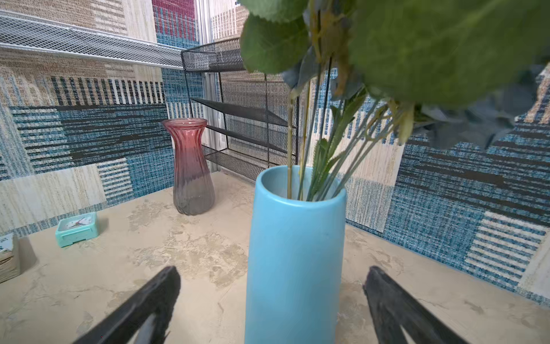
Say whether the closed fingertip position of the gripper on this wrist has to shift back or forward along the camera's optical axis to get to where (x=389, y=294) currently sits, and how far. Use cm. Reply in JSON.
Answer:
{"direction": "back", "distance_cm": 1.7}

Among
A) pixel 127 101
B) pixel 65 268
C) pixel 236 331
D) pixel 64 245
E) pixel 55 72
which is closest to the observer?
pixel 236 331

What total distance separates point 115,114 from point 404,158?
74.1 centimetres

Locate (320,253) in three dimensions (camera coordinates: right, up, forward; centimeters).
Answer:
(3.3, -5.4, 13.4)

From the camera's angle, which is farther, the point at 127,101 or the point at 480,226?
the point at 127,101

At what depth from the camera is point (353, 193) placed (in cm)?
48.6

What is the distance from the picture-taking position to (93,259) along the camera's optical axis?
360mm

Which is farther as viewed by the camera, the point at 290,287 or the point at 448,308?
the point at 448,308

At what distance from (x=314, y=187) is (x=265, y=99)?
1.609 feet

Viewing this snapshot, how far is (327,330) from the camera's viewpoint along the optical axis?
16.4 cm

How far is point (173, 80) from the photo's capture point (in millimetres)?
641

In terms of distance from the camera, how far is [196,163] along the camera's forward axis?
1.535ft

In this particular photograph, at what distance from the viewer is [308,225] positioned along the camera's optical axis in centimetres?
12.6

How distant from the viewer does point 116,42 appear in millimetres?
485

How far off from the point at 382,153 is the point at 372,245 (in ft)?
0.62

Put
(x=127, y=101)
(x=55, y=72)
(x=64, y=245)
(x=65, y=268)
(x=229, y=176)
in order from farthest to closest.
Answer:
(x=229, y=176) → (x=127, y=101) → (x=55, y=72) → (x=64, y=245) → (x=65, y=268)

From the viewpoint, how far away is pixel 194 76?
27.19 inches

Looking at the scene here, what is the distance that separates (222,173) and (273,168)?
60.5 cm

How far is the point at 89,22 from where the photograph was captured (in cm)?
46.8

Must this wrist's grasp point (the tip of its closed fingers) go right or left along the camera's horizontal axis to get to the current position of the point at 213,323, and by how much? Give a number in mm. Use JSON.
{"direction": "left", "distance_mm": 79}

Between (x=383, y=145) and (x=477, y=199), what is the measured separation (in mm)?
176

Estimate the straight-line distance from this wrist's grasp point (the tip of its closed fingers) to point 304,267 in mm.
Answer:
50

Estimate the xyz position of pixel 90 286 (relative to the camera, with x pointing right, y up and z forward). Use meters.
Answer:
(-0.291, -0.176, 0.310)

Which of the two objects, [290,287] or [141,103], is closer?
[290,287]

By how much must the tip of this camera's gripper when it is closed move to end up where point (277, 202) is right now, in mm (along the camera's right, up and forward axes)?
(5, 30, 33)

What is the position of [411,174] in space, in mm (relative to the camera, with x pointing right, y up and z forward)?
(289, -9, 401)

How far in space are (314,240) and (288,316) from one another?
0.228 ft
